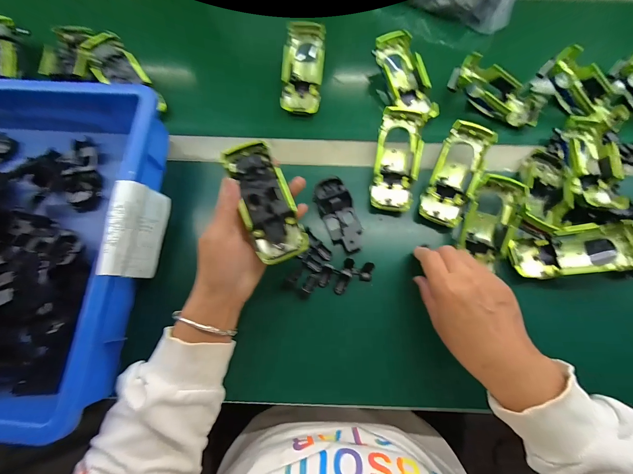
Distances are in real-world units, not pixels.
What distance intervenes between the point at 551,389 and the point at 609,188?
11.71 inches

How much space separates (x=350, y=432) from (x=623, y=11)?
1141 millimetres

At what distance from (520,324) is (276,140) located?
361mm

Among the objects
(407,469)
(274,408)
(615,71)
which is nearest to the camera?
(407,469)

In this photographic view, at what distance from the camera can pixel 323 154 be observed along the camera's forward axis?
39.9cm

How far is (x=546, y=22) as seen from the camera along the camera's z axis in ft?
2.695

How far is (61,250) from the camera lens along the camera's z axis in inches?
12.31

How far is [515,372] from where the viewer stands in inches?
8.71

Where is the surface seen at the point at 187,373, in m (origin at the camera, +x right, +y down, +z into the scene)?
(-0.122, 0.130, 0.259)

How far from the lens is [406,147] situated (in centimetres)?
38.0

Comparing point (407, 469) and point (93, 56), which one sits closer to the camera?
point (407, 469)

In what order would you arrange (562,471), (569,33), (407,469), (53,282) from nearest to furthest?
(562,471), (407,469), (53,282), (569,33)

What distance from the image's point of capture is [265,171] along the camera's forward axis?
0.998 feet

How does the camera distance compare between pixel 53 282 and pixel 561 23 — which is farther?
pixel 561 23

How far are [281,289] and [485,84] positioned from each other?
1.402 ft

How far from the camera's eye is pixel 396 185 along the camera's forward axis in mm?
371

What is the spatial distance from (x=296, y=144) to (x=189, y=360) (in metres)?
0.303

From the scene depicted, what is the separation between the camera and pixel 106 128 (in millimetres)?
368

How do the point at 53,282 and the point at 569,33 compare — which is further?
the point at 569,33

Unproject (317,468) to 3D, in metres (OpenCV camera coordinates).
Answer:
(0.001, 0.215, 0.253)

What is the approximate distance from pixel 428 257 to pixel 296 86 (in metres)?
0.322

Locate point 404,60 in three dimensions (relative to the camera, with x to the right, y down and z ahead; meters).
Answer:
(0.135, -0.272, 0.421)

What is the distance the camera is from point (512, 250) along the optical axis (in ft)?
1.106
